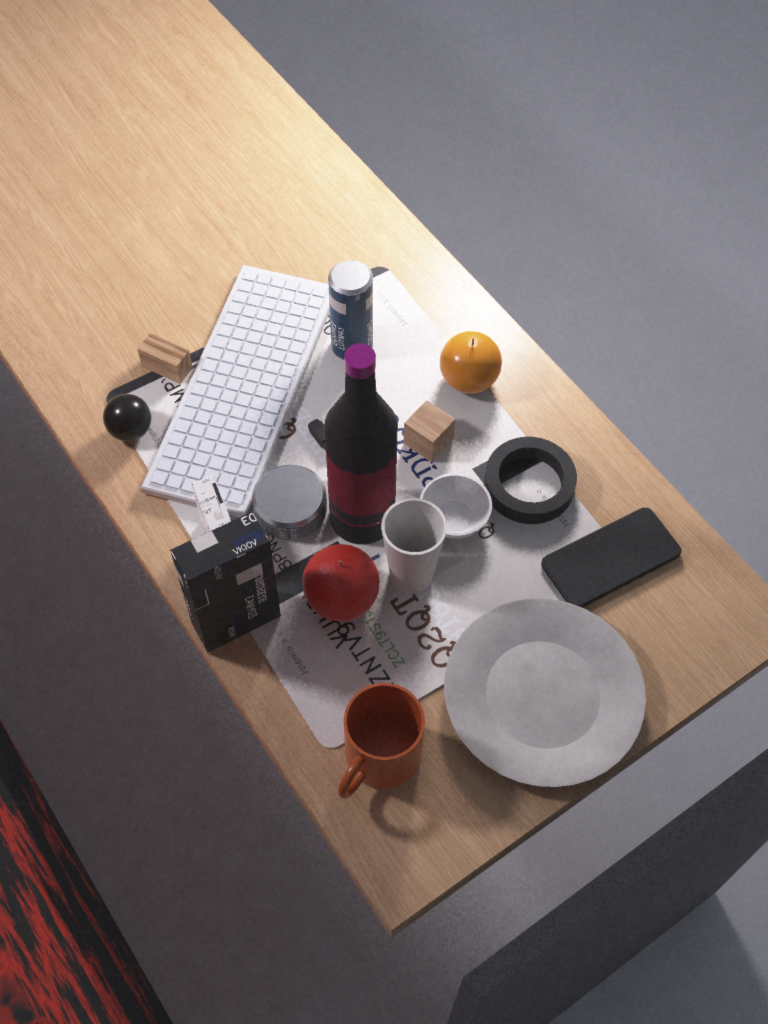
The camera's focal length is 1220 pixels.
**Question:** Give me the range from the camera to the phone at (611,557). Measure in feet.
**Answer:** 4.6 ft

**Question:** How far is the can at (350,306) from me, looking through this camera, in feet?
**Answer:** 4.7 ft

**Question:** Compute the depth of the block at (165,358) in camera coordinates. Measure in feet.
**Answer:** 4.9 ft

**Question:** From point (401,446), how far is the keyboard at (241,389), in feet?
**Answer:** 0.7 ft

